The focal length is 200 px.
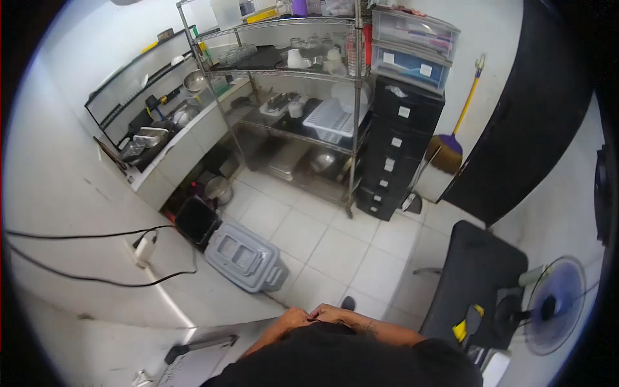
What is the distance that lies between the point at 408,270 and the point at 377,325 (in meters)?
1.139

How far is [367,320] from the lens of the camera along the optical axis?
46.4 centimetres

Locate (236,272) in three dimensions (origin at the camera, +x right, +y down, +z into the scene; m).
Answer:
(-0.404, 0.434, 1.016)

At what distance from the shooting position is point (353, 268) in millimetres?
1493

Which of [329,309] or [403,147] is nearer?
[329,309]

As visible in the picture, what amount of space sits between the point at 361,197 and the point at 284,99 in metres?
0.998

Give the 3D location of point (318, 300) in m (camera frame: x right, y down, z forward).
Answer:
(0.086, 0.827, 1.426)

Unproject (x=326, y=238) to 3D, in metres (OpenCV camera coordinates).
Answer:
(0.155, 0.355, 1.640)

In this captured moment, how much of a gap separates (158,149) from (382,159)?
1582 millimetres

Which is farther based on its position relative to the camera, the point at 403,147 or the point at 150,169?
the point at 150,169

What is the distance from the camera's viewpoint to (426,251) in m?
1.330

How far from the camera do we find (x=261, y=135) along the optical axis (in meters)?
1.809

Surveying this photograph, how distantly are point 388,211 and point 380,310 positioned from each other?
2.600 feet

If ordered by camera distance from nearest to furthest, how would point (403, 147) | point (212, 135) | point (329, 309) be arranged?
point (329, 309)
point (403, 147)
point (212, 135)

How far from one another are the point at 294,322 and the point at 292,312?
4.0 centimetres

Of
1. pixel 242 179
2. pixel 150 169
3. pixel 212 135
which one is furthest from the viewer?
pixel 242 179

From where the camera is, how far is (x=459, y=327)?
0.596 meters

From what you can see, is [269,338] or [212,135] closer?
[269,338]

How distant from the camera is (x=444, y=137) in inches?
44.52

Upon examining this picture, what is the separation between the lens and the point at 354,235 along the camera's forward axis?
1602 millimetres

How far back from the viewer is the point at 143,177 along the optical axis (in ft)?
3.454

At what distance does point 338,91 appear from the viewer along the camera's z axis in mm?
1261

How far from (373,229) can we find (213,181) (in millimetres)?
1601
